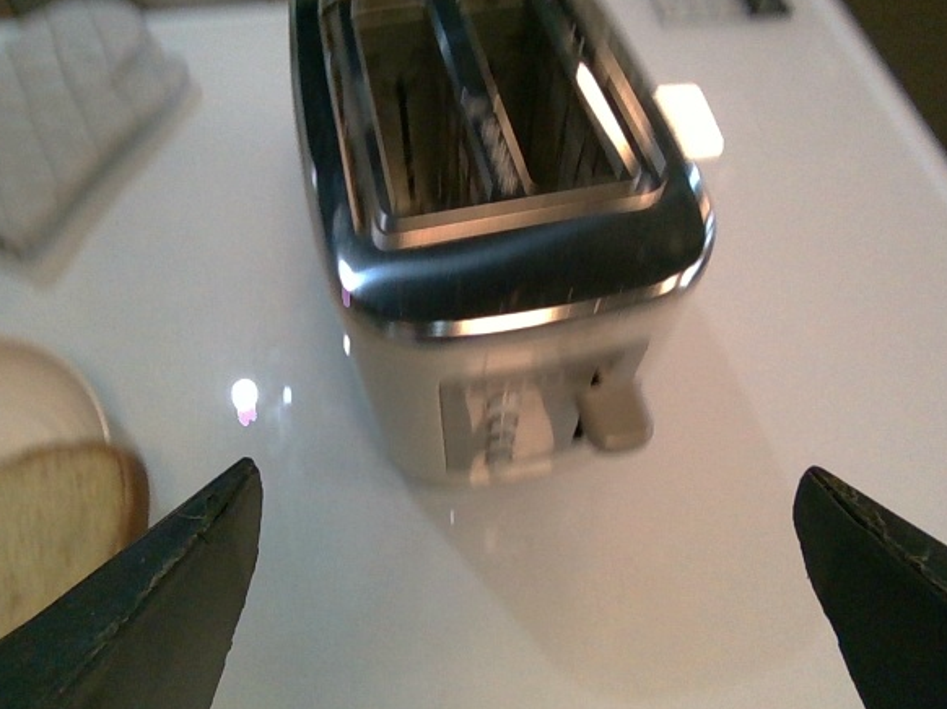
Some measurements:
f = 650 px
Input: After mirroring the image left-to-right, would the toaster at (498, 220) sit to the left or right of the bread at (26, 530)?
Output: left
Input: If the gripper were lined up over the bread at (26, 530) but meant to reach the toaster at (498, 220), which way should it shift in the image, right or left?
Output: right
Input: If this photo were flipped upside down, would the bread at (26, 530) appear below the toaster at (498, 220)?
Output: no
